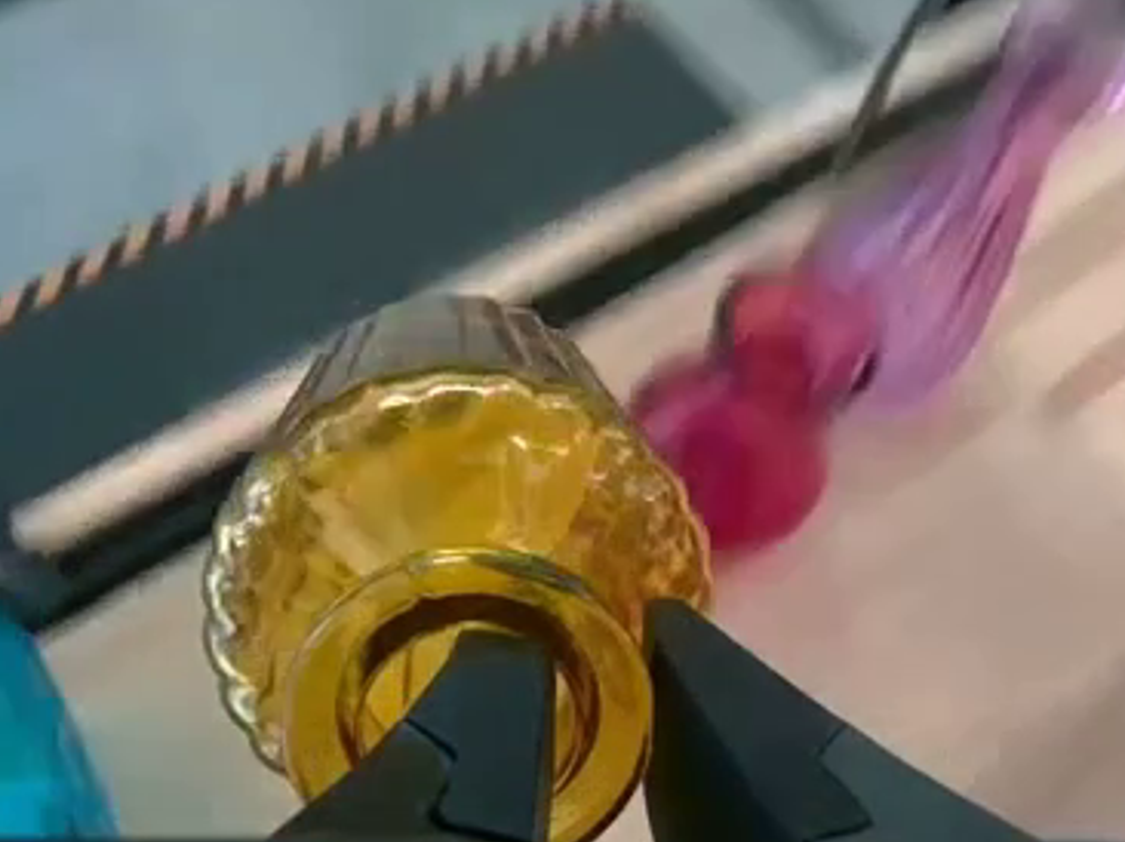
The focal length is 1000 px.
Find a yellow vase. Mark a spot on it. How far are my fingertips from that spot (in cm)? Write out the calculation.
Where the fingertips would meet: at (605, 646), depth ≈ 11.0 cm
Yellow vase: at (456, 499), depth ≈ 10.6 cm
Forward = object depth - fingertip depth = 10.6 - 11.0 = -0.4 cm
Right of the fingertips ≈ -1.6 cm
Down from the fingertips ≈ -1.6 cm
Distance = √(forward² + right² + down²) = √((-0.4)² + (-1.6)² + (-1.6)²) = 2.3 cm
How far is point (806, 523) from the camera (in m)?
0.338
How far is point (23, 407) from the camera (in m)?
1.274
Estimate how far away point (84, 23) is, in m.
1.553
